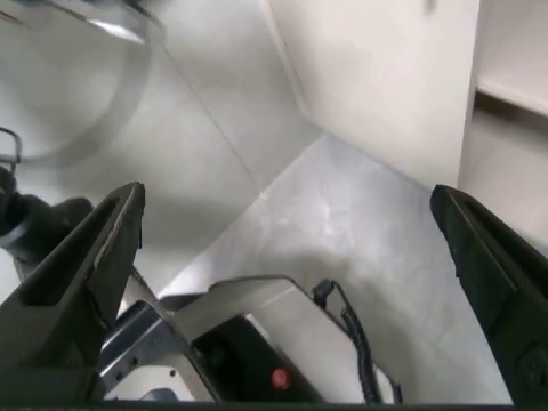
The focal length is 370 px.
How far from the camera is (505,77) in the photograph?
48.6 centimetres

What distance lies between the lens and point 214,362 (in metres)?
0.621

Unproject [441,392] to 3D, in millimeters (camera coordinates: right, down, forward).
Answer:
(308, 344, 700)

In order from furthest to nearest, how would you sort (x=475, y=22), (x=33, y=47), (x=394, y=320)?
(x=394, y=320)
(x=33, y=47)
(x=475, y=22)

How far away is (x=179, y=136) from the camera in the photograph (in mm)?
780

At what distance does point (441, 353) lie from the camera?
0.727 m

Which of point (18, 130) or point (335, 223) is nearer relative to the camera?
point (18, 130)

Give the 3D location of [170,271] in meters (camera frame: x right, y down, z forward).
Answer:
(-0.279, 0.176, 1.006)

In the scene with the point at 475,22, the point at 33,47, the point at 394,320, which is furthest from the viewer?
the point at 394,320

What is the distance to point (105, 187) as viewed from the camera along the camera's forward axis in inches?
29.79

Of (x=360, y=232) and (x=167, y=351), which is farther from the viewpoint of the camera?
(x=360, y=232)

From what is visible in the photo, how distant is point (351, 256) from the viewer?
87.5 centimetres

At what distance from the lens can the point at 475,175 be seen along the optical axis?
0.726m

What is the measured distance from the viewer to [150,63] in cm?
66.3

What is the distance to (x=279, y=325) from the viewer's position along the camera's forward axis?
62.2 cm

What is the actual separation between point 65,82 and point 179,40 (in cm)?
20.8

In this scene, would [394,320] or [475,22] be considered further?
[394,320]

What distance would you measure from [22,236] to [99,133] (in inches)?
10.88

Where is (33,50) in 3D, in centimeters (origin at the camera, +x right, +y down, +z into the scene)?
(-36.5, -23.5, 55.4)

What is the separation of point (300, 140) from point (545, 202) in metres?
0.556

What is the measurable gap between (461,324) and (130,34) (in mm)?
800

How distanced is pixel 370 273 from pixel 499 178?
1.038ft

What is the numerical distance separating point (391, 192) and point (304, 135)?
0.272 metres
